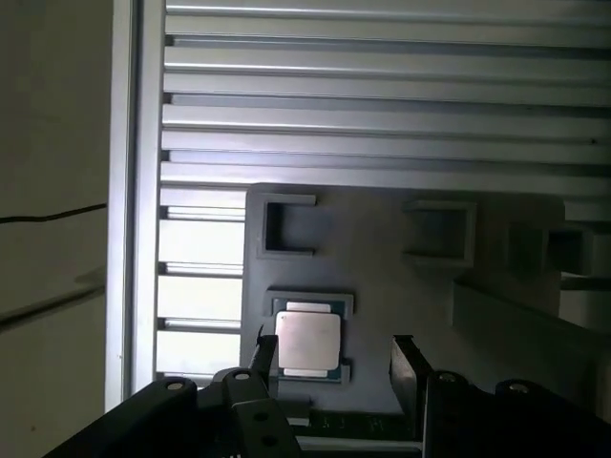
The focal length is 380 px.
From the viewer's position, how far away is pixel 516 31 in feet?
0.836

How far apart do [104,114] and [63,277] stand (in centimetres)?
48.9

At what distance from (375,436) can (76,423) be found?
124.7cm

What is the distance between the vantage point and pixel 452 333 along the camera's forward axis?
0.257 m

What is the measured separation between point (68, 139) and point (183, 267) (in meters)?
1.054

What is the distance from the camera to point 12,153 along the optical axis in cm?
108.1

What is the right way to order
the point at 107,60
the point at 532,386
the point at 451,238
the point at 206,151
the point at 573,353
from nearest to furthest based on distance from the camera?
1. the point at 532,386
2. the point at 573,353
3. the point at 451,238
4. the point at 206,151
5. the point at 107,60

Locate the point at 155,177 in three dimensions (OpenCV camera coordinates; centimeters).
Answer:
(-10.6, -3.9, 26.3)

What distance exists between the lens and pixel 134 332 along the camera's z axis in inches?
10.58

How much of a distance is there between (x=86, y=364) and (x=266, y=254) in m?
1.165

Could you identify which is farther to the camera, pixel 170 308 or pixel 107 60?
pixel 107 60

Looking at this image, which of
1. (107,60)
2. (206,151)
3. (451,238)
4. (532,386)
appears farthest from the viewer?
(107,60)

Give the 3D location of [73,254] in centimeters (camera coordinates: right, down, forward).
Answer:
(-68.4, 6.1, 109.6)

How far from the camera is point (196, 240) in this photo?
0.867 ft

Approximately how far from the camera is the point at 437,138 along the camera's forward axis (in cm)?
25.9

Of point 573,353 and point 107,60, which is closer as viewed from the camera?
point 573,353

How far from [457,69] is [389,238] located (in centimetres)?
12.5

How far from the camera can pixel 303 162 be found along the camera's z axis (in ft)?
0.859

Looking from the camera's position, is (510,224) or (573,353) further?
(510,224)

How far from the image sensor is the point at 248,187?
26.2 cm

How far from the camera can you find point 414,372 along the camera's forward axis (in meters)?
0.123

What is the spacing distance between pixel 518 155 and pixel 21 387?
1.425 m

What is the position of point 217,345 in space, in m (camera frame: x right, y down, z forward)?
(-0.063, 0.080, 0.267)
